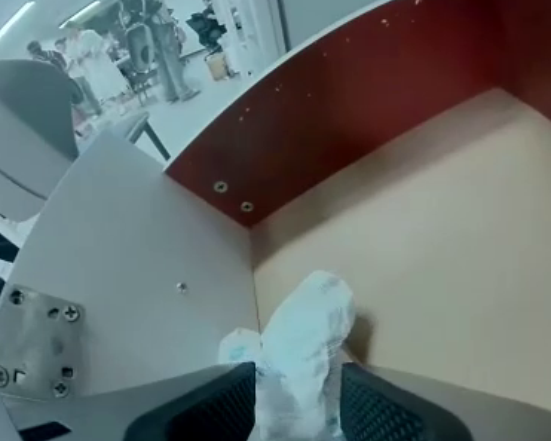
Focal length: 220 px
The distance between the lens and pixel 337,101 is 16 cm.
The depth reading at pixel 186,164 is 18 cm.
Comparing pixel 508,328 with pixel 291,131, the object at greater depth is pixel 291,131.
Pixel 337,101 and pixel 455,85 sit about 10 cm from each other.
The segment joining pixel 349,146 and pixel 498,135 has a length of 12 cm.
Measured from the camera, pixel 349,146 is 18 cm away.
